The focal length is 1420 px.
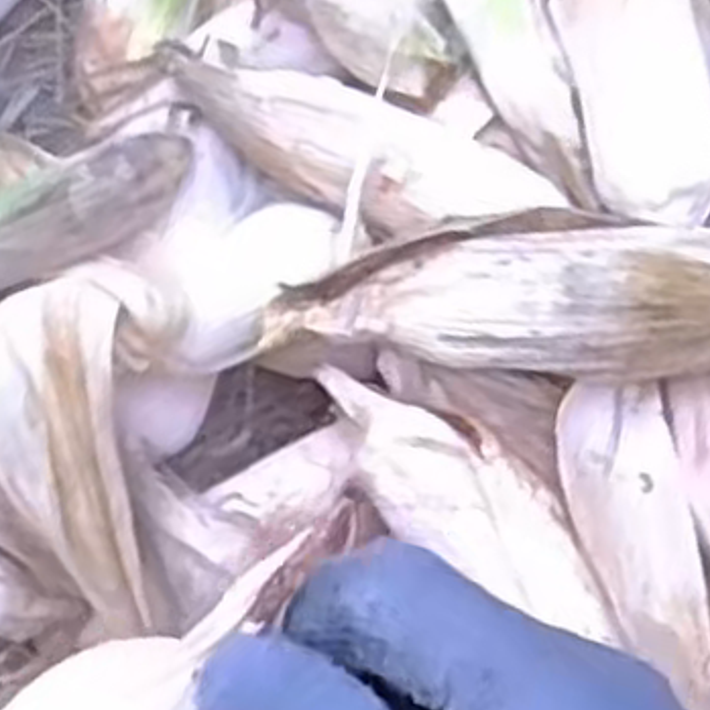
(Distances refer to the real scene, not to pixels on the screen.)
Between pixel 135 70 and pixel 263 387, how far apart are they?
202 millimetres

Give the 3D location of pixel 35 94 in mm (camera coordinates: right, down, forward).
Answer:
(-199, -162, 876)

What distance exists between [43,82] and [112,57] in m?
0.071

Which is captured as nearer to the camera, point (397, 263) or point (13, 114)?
point (397, 263)

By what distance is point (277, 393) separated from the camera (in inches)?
32.17

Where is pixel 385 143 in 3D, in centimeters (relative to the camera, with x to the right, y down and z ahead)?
(1.7, -11.5, 76.2)

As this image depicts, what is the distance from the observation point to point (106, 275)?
705 millimetres

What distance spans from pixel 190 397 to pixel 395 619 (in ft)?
1.770

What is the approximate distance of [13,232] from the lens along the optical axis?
0.733 m

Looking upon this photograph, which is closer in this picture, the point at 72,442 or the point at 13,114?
the point at 72,442

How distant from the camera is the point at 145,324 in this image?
70.7 cm

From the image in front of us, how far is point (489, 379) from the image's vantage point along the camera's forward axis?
76.8 centimetres

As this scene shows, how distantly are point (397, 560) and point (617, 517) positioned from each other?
0.475 metres

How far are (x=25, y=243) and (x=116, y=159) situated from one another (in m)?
0.066

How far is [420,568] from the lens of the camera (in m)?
0.254

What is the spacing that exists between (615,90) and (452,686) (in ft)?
1.987

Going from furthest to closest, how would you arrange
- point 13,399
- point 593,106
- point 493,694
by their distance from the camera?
point 593,106, point 13,399, point 493,694

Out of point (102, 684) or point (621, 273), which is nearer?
point (102, 684)

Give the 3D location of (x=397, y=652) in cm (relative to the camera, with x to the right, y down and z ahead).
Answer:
(0.7, 5.1, 24.9)

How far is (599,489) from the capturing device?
728mm

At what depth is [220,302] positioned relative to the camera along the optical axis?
30.13 inches

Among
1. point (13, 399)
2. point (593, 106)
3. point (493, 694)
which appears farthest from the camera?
point (593, 106)

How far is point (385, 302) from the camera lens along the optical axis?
0.731 m
